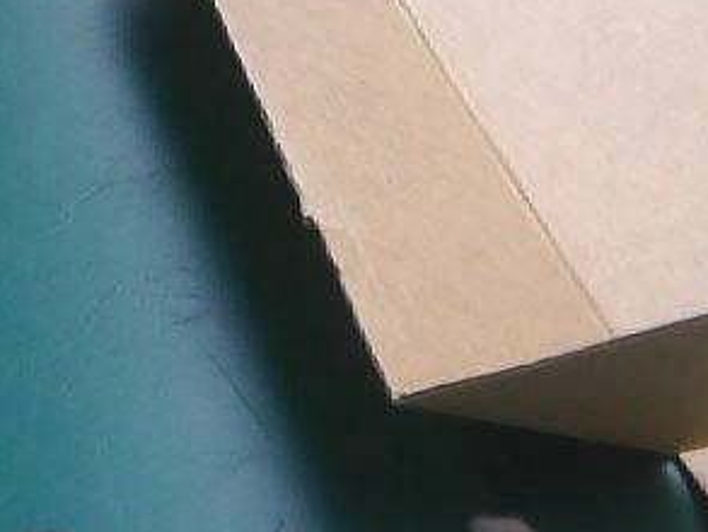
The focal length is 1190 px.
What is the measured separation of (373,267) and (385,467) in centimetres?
6.0

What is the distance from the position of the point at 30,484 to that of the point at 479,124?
0.165 m

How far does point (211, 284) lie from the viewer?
12.20 inches

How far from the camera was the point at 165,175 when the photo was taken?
333mm

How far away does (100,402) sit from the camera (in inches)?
11.22

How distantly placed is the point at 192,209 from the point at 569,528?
0.427 ft

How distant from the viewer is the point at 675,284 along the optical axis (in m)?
0.318

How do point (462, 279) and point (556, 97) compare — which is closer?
point (462, 279)

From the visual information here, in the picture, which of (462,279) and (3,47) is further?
(3,47)

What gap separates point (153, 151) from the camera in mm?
339

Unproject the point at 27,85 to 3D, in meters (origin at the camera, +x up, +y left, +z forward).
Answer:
(0.054, 0.097, 0.351)

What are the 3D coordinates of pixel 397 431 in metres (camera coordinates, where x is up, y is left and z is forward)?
(-0.040, -0.010, 0.287)

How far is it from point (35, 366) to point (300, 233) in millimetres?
80

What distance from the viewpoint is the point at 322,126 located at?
27.5cm

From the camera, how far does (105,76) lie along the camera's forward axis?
35.6cm

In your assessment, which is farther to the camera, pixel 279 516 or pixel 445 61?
pixel 445 61

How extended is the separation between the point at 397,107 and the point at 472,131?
0.117 ft

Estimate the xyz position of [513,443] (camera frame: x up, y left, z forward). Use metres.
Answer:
(-0.042, -0.038, 0.287)

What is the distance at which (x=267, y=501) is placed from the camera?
0.272 metres

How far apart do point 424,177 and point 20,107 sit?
128mm

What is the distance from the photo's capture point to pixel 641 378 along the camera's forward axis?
0.745 ft
